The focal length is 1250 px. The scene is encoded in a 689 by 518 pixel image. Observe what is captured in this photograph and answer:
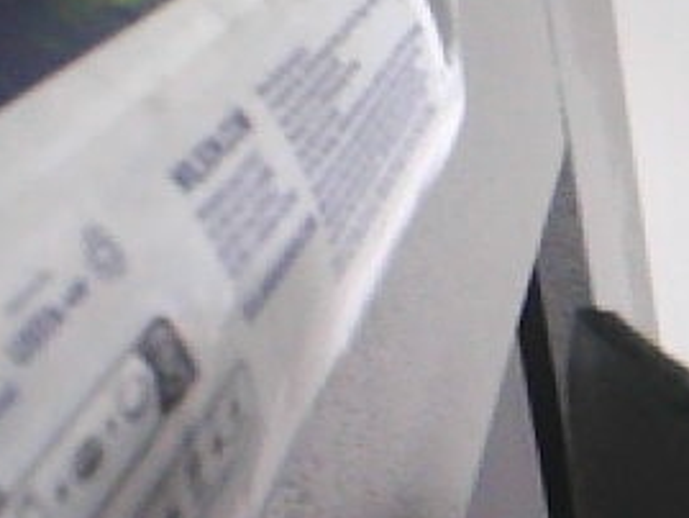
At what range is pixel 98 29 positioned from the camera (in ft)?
0.43

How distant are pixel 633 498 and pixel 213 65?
6.5 centimetres

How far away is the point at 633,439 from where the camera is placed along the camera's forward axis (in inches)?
4.24

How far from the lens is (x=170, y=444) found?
118 millimetres

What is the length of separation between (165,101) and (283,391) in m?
0.04

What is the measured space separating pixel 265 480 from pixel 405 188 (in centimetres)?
5.9

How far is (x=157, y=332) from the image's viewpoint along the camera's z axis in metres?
0.12

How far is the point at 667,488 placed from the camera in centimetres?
10.2

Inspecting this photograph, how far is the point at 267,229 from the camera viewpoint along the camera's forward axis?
13.9 centimetres

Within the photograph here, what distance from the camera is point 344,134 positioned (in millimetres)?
164

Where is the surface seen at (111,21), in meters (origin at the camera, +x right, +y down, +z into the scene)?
(-0.025, -0.026, 0.133)

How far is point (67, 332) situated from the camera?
0.11 meters

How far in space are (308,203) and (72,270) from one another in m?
0.05

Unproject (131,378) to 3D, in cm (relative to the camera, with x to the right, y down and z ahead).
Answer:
(-1.9, 1.1, 11.3)

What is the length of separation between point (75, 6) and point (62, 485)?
0.171 ft

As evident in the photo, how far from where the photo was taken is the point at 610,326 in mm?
116

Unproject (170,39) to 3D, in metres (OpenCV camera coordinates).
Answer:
(-0.019, -0.024, 0.137)
